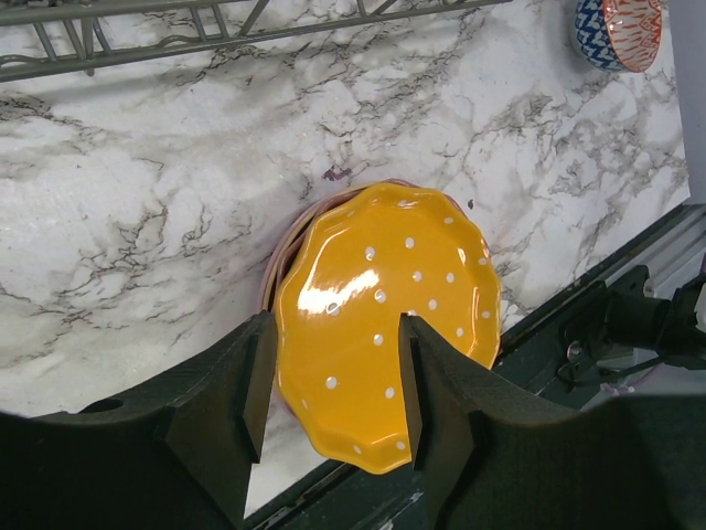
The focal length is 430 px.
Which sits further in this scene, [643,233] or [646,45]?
[643,233]

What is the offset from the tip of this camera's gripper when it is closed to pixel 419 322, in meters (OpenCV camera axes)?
(0.025, -0.003, -0.020)

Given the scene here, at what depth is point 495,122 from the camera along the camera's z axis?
424mm

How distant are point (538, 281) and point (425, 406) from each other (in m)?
0.421

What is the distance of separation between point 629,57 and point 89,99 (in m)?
0.535

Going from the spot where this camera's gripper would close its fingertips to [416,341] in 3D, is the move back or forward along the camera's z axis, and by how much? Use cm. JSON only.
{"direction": "back", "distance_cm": 3.4}

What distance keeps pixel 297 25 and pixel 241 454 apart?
30.4 cm

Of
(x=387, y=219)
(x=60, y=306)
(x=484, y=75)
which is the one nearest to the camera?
(x=60, y=306)

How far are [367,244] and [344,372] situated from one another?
0.087 metres

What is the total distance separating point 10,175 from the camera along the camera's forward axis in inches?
9.08

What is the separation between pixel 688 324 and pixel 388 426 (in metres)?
0.353

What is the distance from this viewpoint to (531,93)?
0.449 m

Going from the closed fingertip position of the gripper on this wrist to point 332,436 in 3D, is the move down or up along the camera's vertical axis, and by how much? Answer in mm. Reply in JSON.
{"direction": "down", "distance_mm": 88}

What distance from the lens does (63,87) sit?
0.240 m

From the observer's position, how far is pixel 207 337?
0.291 metres

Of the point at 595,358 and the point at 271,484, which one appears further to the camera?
the point at 595,358

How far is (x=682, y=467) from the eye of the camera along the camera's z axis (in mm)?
30

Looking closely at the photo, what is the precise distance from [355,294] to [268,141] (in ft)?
0.407

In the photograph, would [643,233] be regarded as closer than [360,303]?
No

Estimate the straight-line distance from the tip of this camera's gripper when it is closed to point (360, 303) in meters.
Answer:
0.144

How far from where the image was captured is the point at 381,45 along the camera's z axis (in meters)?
0.349

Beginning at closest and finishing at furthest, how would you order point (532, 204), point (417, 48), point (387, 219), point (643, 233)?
point (387, 219), point (417, 48), point (532, 204), point (643, 233)

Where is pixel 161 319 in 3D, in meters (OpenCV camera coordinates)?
(-0.125, 0.031, 0.275)

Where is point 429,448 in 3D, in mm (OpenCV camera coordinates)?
(16, 38, 93)

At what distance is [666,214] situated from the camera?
0.626 m

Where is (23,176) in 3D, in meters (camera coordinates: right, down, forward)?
(-0.182, -0.052, 0.234)

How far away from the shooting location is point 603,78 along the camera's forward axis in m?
0.519
